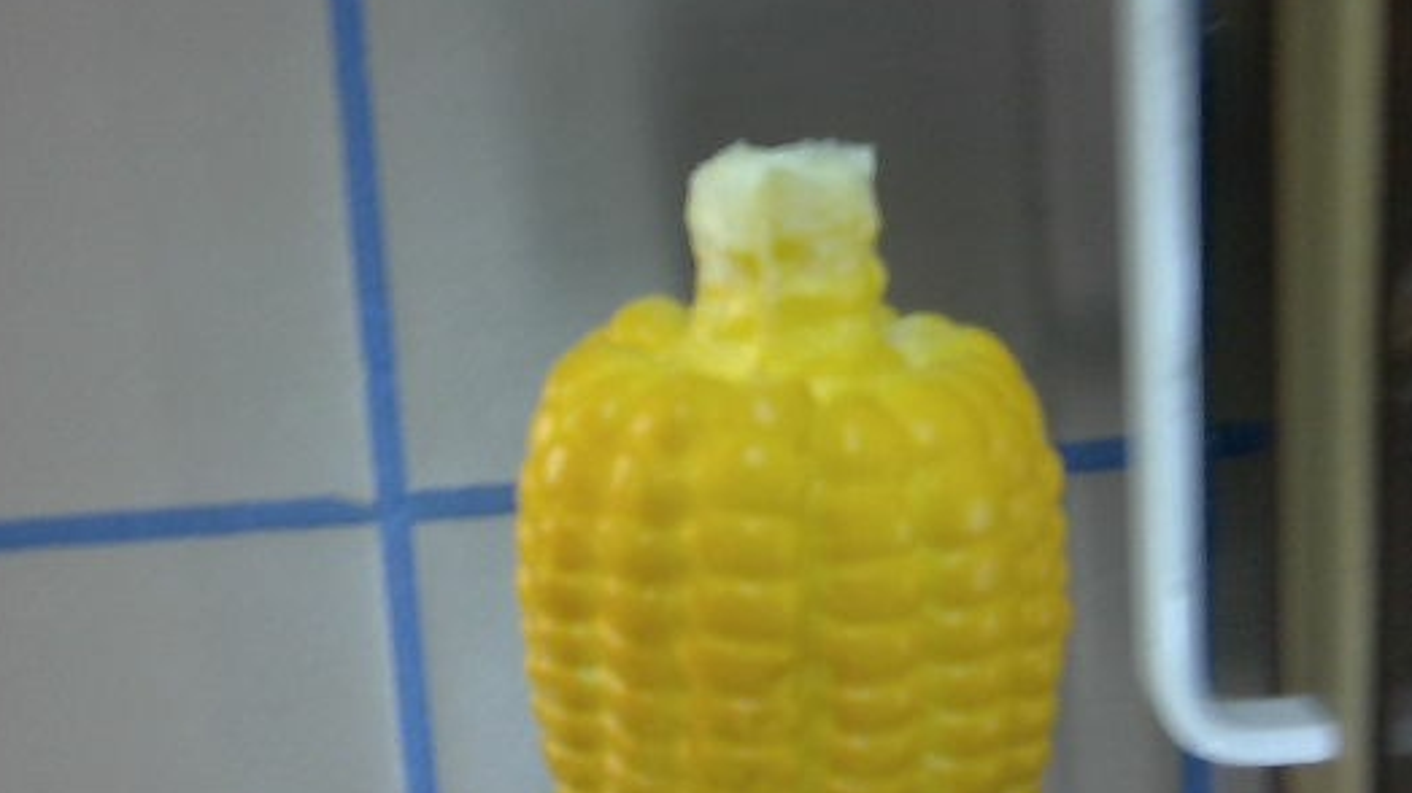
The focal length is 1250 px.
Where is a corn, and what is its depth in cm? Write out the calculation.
Location: (795, 567)
Edges: (519, 571), (1065, 571)
Apparent size = 1065 − 519 = 546 px
Real size ≈ 4.7 cm
Depth = focal length × real size ÷ apparent size = 1250 × 4.7 ÷ 546 = 10.8 cm
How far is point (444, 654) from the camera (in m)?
0.39
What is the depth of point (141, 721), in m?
0.39
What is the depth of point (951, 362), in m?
0.11
